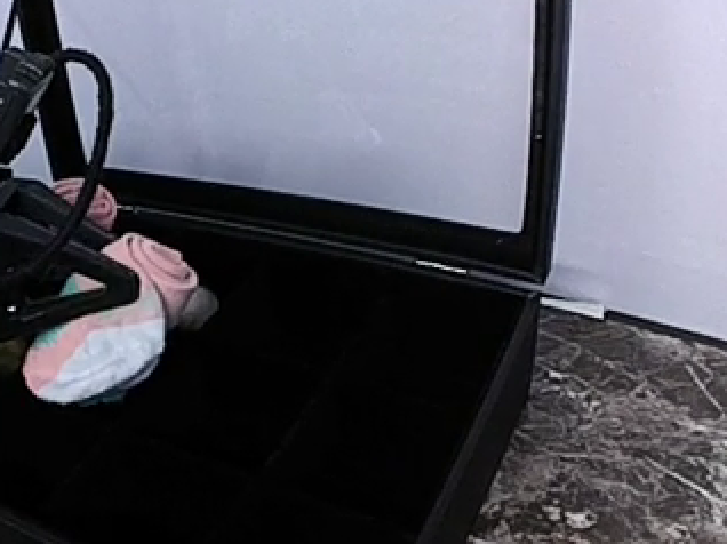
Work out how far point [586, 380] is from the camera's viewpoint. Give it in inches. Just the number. 18.6
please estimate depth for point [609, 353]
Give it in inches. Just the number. 19.4
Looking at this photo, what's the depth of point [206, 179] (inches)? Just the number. 20.4
